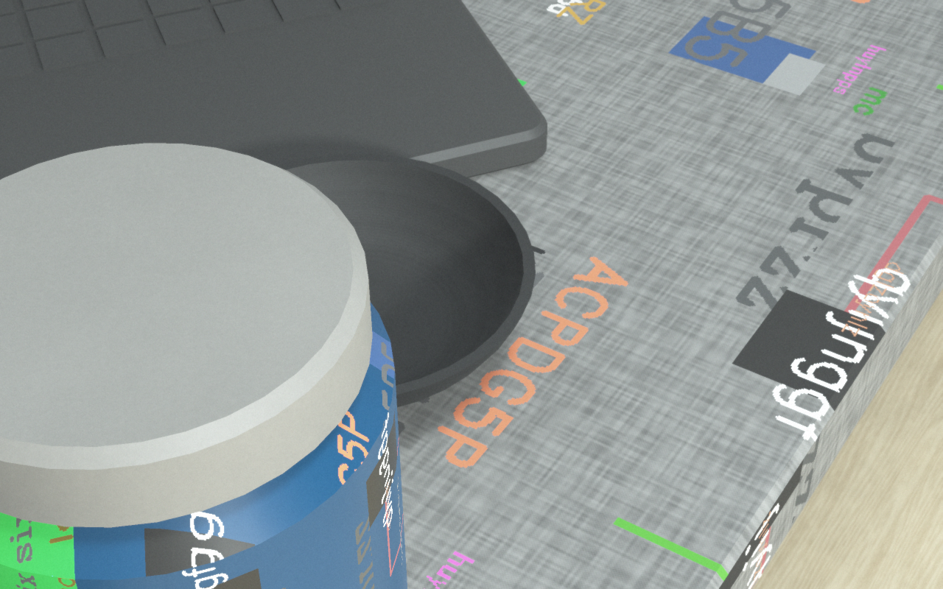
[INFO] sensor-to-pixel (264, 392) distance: 208 mm.
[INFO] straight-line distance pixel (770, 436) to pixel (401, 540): 158 mm.
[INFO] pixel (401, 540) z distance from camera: 259 mm.
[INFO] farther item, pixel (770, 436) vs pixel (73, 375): Pixel (770, 436).
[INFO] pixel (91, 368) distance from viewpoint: 211 mm.
